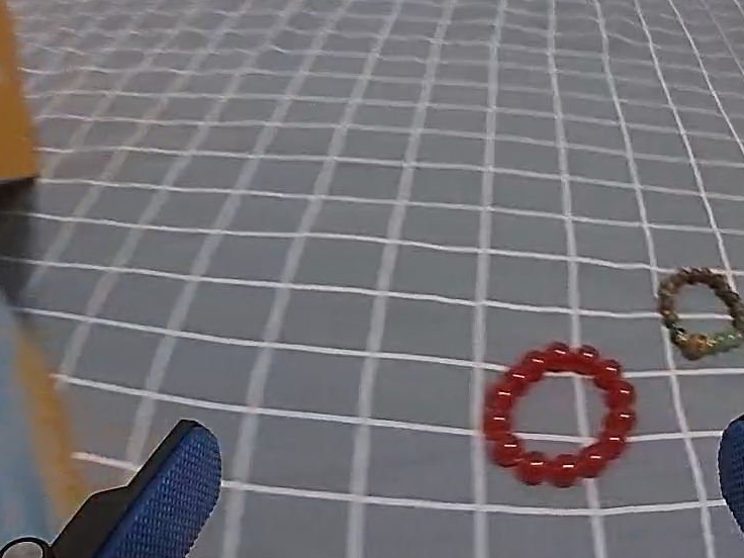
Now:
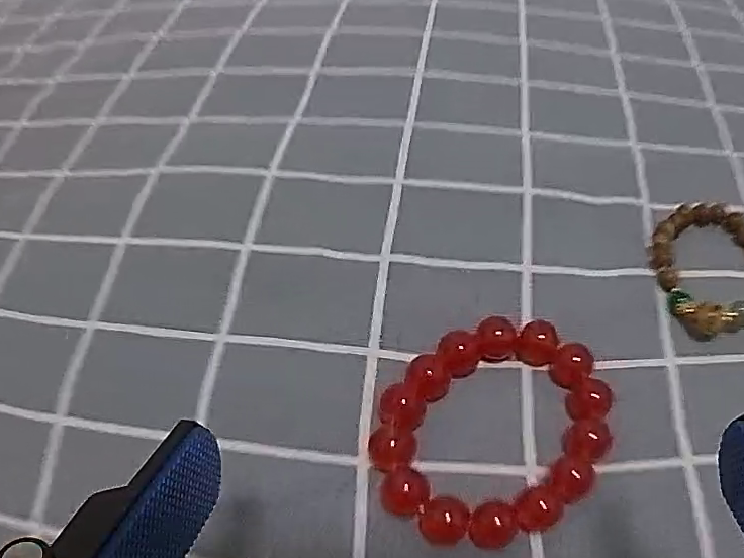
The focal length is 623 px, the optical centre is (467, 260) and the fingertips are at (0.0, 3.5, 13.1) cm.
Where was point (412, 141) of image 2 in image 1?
[490, 223]
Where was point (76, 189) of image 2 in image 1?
[234, 245]
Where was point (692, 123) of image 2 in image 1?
[688, 207]
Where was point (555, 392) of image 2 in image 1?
[598, 391]
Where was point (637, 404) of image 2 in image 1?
[651, 400]
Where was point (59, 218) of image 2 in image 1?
[221, 267]
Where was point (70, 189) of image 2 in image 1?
[229, 245]
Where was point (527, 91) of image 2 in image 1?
[567, 184]
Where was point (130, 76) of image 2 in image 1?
[258, 156]
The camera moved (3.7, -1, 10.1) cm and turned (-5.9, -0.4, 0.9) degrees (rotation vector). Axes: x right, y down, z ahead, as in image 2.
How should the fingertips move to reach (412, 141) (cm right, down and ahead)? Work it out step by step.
Same point in image 1: (490, 223)
Lens distortion: small
Without the rotation = (490, 223) rotated by (5.9, 0.4, -0.9) degrees = (494, 158)
Shift in x = 494 − 412 = 82 px
Pixels from centre = 494 − 467 = 27 px
Depth = (focal length × move right − pixels from centre × move ahead) ÷ shift = (623 × 3.7 − 27 × 10.1) ÷ 82 = (2305.1 − 272.7) ÷ 82 = 2032.4 ÷ 82 = 24.8 cm
Right of the camera = (x − centre x) × depth ÷ focal length = (412 − 467) × 24.8 ÷ 623 = -2.2 cm
Down from the camera = (y − centre y) × depth ÷ focal length = (141 − 260) × 24.8 ÷ 623 = -4.7 cm
From the fingertips = (right, down, depth) − fingertips = (-2.2, -4.7, 24.8) − (0.0, 3.5, 13.1) = (-2.2, -8.2, 11.7) cm
Would closing now pinch that exact spot? no
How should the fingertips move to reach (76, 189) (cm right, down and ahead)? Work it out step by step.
Same point in image 1: (234, 245)
Lens distortion: too large to triangulate
Depth ≈ 22.2 cm
Right of the camera ≈ -16.3 cm
Down from the camera ≈ -3.0 cm
From the fingertips = (right, down, depth) − fingertips = (-16.3, -3.0, 22.2) − (0.0, 3.5, 13.1) = (-16.3, -6.5, 9.1) cm
Would closing now pinch that exact spot? no
